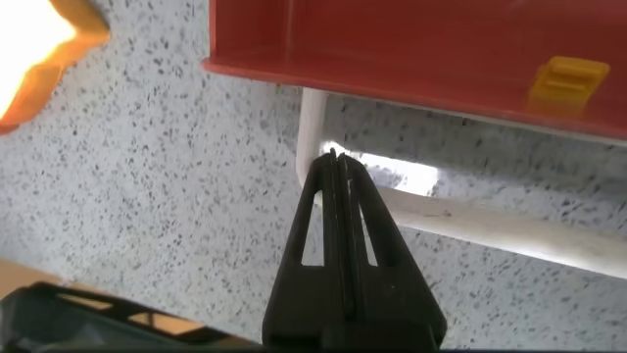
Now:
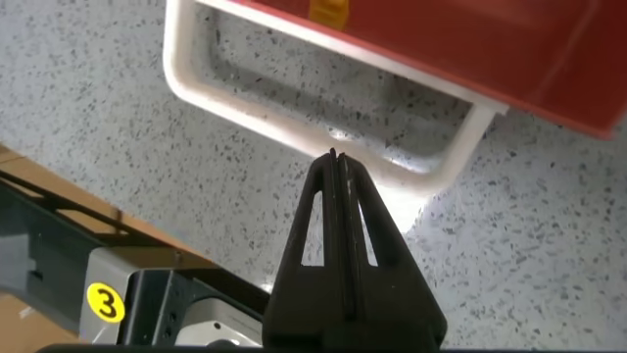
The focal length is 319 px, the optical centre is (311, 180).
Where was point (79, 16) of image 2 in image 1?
[155, 160]
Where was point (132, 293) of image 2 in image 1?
out of view
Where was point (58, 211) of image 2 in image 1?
[130, 318]
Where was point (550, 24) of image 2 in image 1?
out of view
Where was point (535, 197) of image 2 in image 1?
out of view
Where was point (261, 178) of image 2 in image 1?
hidden
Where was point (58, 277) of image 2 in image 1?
out of view
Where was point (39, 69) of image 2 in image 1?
[112, 212]
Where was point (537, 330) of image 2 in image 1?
out of view
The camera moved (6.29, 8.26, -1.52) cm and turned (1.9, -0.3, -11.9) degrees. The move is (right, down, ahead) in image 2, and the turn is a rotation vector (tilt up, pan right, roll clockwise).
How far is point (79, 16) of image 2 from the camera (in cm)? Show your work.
Same point in image 1: (155, 160)
Lens distortion: small
Without the rotation = (155, 160) rotated by (-1.9, 0.3, 11.9) degrees = (164, 139)
Disparity in y = 139 - 16 = 123 px
Pixels from centre = 139 - 180 = -41 px
Depth = (focal length * move down - pixels from centre * move ahead) / disparity = (319 * 8.26 - (-41) * (-1.52)) / 123 = (2634.94 - 62.32) / 123 = 2572.62 / 123 = 20.9 cm
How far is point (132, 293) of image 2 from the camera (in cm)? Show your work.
Same point in image 1: out of view, so can't triangulate
Estimated depth ≈ 32.8 cm
